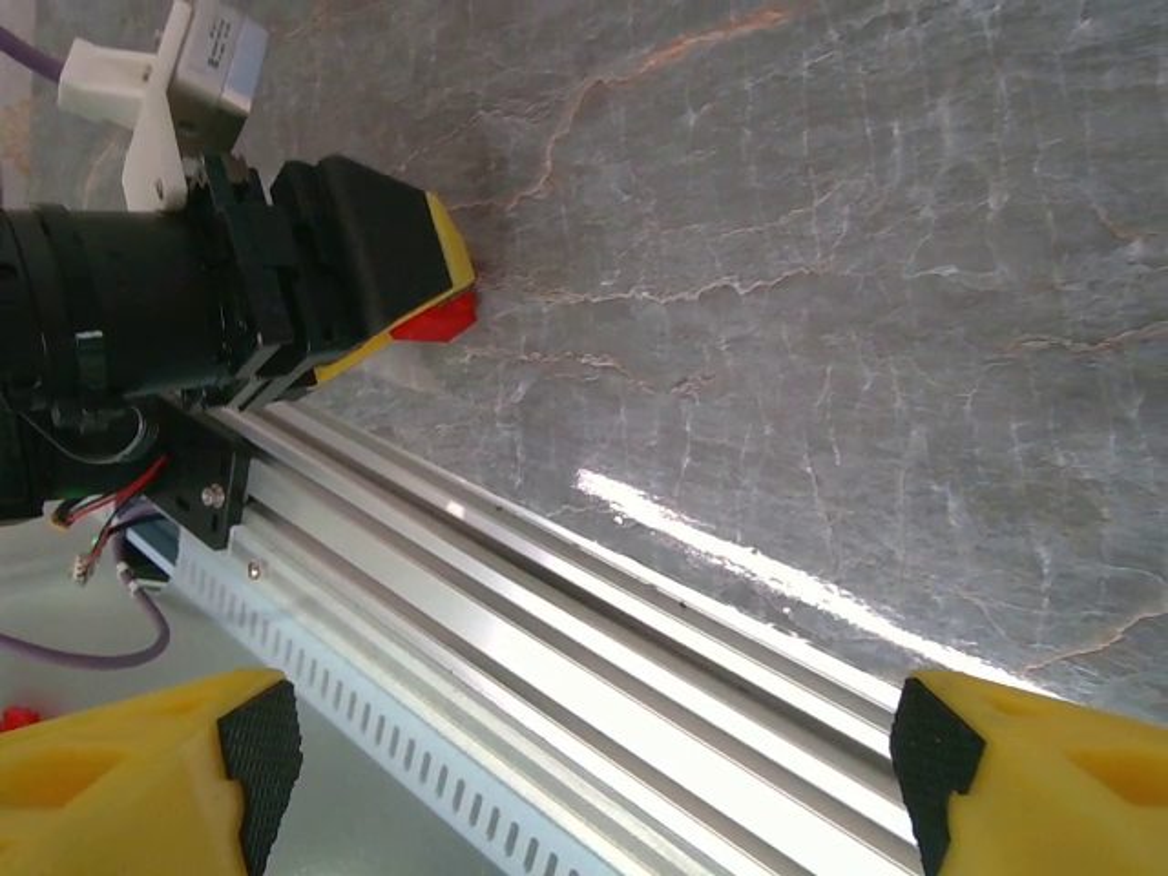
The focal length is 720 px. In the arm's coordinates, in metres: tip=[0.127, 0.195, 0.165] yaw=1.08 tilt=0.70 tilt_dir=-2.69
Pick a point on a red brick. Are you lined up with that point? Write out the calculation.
Red brick: pixel (438, 322)
Going straight down, the gripper lands at: (874, 520)
Error right in the picture ≈ -0.170 m
Error up in the picture ≈ 0.068 m
Picture right, in the arm's axes = (cos(yaw), sin(yaw)) = (cos(1.08), sin(1.08)) = (0.471, 0.882)
Picture up, in the arm's axes = (-sin(yaw), cos(yaw)) = (-0.882, 0.471)
Move = error right * picture right + error up * picture up = -0.170 * (0.471, 0.882) + 0.068 * (-0.882, 0.471) = (-0.140, -0.118) m
Target = tip + move = (0.127, 0.195) + (-0.140, -0.118) = (-0.013, 0.077) m
Length of the move = sqrt((-0.140)^2 + (-0.118)^2) = 0.183 m
Lined up (within 0.02 m)? 0.183 >= 0.02, so no
